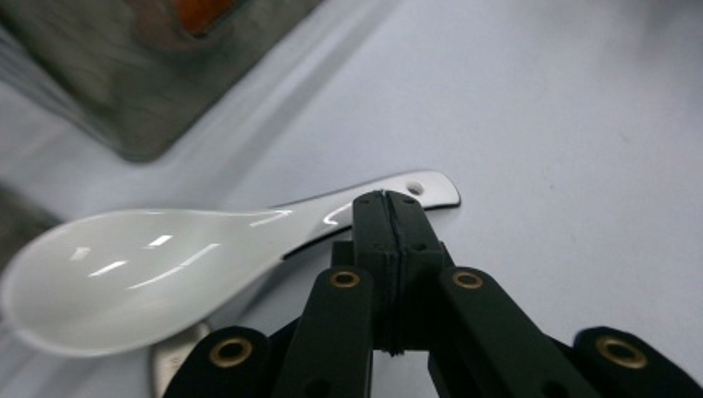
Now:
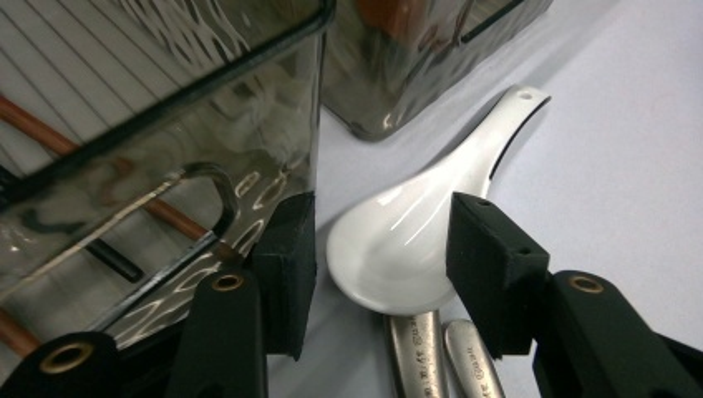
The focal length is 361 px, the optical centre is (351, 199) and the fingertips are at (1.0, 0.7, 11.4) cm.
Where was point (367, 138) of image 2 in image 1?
[136, 160]
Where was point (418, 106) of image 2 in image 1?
[193, 113]
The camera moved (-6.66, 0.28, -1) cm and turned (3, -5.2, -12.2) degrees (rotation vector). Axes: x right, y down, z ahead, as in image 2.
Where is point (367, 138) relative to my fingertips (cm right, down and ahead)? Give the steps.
In image 1: (136, 160)
Lens distortion: small
Without the rotation = (136, 160) rotated by (-3, 5.2, 12.2) degrees = (190, 142)
Disparity in x = 190 − 367 = -177 px
Pixels from centre = 190 − 351 = -161 px
Depth = (focal length × move right − pixels from centre × move ahead) / disparity = (361 × (-6.66) − (-161) × (-1)) / (-177) = (-2404.26 − 161) / (-177) = -2565.26 / (-177) = 14.5 cm
Right of the camera = (x − centre x) × depth / focal length = (367 − 351) × 14.5 / 361 = 0.6 cm
Down from the camera = (y − centre y) × depth / focal length = (138 − 199) × 14.5 / 361 = -2.5 cm
Offset = (right, down, depth) − fingertips = (0.6, -2.5, 14.5) − (1.0, 0.7, 11.4) = (-0.4, -3.2, 3.1) cm
Is that point where the fingertips would close? no
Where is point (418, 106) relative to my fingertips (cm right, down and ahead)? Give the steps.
In image 1: (193, 113)
Lens distortion: small
Without the rotation = (193, 113) rotated by (-3, 5.2, 12.2) degrees = (251, 108)
Disparity in x = 251 − 418 = -167 px
Pixels from centre = 251 − 351 = -100 px
Depth = (focal length × move right − pixels from centre × move ahead) / disparity = (361 × (-6.66) − (-100) × (-1)) / (-167) = (-2404.26 − 100) / (-167) = -2504.26 / (-167) = 15.0 cm
Right of the camera = (x − centre x) × depth / focal length = (418 − 351) × 15.0 / 361 = 2.8 cm
Down from the camera = (y − centre y) × depth / focal length = (106 − 199) × 15.0 / 361 = -3.9 cm
Offset = (right, down, depth) − fingertips = (2.8, -3.9, 15.0) − (1.0, 0.7, 11.4) = (1.8, -4.6, 3.6) cm
Is that point where the fingertips would close? no
